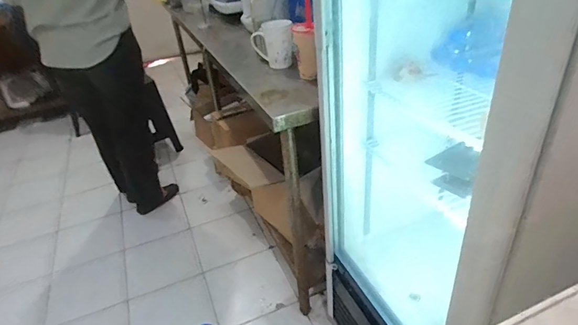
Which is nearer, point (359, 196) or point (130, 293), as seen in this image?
point (359, 196)

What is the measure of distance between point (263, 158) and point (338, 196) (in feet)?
1.37

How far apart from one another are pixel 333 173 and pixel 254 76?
0.37 m

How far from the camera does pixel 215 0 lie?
1.78 m

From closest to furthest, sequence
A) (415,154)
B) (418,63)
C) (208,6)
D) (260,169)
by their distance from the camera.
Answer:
(418,63) < (415,154) < (260,169) < (208,6)

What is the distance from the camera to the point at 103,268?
1704 mm

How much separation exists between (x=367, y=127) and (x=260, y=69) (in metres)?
0.41

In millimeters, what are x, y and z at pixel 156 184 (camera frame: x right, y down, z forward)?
(-725, 122, 2118)

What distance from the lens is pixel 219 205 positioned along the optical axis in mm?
2027

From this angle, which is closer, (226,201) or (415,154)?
(415,154)

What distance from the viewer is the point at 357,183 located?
3.450ft

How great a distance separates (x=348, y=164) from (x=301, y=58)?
30.4 cm

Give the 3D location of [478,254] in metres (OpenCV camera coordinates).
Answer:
(0.274, 0.134, 0.563)

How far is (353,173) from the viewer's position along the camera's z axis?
1037mm

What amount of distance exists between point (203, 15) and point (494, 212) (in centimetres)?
159.9

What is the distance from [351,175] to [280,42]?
0.46m

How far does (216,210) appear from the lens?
2.00 m

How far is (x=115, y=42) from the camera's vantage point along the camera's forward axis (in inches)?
63.11

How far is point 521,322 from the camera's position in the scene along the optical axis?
1.316 ft

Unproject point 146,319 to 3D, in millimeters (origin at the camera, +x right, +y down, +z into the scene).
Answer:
(-551, 605, 1495)

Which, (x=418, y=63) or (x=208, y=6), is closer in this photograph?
(x=418, y=63)

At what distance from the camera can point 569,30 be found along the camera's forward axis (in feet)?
1.26

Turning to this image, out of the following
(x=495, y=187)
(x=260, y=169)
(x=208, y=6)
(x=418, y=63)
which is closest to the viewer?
(x=495, y=187)
